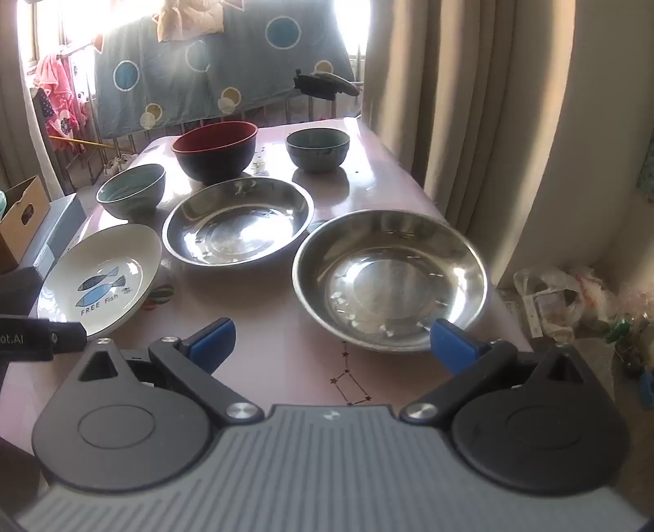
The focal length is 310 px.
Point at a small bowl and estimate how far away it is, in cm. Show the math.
Location: (319, 150)
Opposite edges: (287, 150), (347, 150)
Span in the image = 347 - 287 = 60 px
Actual span ~ 10.0 cm
Depth = focal length * actual span / span in the image = 310 * 10.0 / 60 = 51.7 cm
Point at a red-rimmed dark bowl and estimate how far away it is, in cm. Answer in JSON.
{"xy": [212, 154], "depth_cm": 43.2}
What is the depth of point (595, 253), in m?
0.924
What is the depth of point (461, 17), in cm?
56.8
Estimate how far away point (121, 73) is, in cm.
145.2
